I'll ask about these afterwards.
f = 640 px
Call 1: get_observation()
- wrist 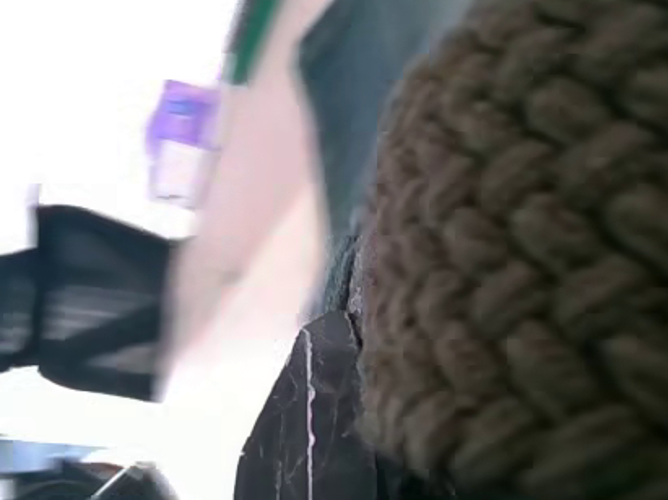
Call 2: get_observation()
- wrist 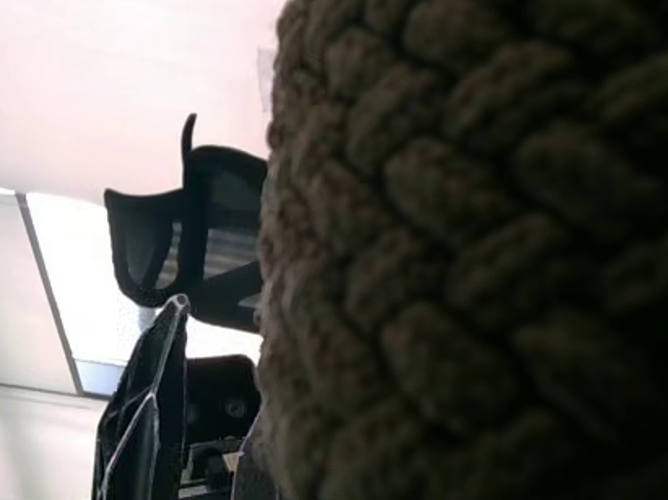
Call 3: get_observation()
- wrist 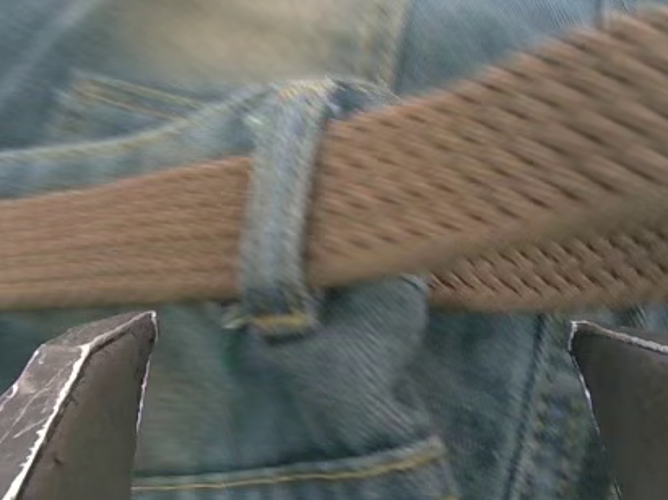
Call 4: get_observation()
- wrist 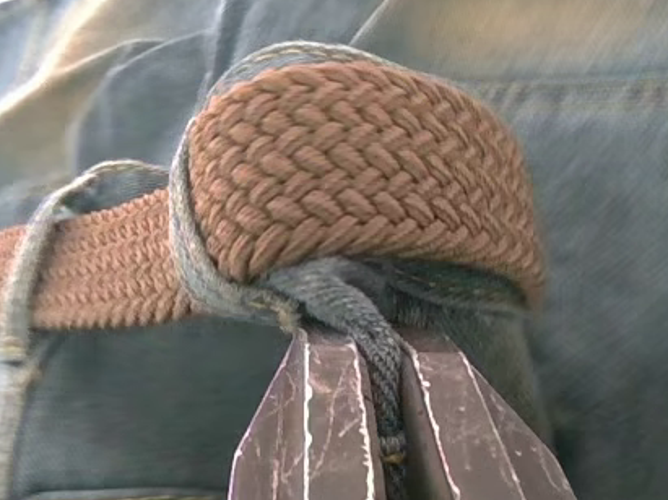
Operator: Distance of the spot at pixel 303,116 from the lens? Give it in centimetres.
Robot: 9.4
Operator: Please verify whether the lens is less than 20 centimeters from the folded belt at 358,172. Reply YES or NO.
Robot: YES
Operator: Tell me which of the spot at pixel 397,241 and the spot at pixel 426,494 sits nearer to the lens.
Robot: spot at pixel 426,494
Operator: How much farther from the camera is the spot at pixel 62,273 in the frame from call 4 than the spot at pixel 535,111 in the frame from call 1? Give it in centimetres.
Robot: 8.7
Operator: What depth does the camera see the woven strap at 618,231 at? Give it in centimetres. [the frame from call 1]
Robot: 5.1
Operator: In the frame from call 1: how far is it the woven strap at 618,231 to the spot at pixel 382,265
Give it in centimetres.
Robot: 2.3
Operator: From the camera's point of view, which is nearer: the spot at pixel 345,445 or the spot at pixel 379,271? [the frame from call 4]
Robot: spot at pixel 345,445
